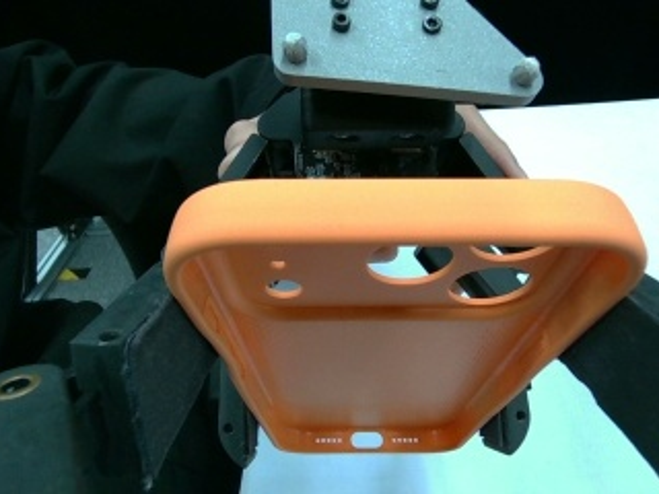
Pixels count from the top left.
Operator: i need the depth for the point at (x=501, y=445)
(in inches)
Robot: 5.3 in
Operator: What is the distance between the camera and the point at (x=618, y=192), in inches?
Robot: 15.4 in
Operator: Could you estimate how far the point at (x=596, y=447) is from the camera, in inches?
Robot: 8.9 in
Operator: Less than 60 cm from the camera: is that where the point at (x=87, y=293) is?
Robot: no
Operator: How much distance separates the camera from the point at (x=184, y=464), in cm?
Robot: 28.7 cm
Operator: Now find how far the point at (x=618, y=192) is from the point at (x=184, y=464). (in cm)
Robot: 41.2 cm
